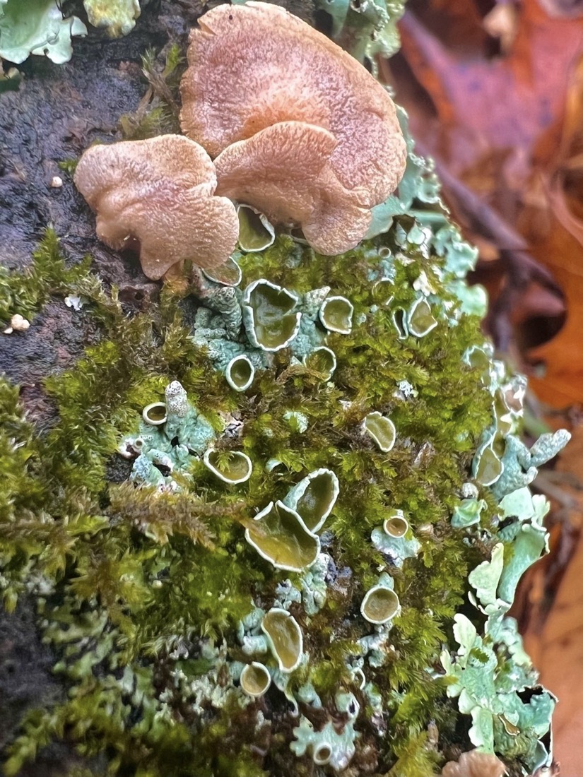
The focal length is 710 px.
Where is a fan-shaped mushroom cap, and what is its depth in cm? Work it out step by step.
Pixel: (158, 202)
Endpoints: (83, 155), (233, 248)
Size in the image = √((233 - 83)² + (248 - 155)²) = 176 px
True size ≈ 1.8 cm
Distance from the camera = focal length × true size / size in the image = 710 × 1.8 / 176 = 7.3 cm
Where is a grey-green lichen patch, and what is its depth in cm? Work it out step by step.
Pixel: (499, 691)
Endpoints: (460, 614), (535, 768)
Size in the image = √((535 - 460)² + (768 - 614)²) = 171 px
True size ≈ 2.0 cm
Distance from the camera = focal length × true size / size in the image = 710 × 2.0 / 171 = 8.3 cm
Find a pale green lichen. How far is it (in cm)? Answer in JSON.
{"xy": [329, 737], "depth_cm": 7.0}
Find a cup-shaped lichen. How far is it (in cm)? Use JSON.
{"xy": [283, 537], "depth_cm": 7.2}
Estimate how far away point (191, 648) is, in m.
0.069
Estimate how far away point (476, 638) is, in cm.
8.3
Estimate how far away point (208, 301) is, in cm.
8.0
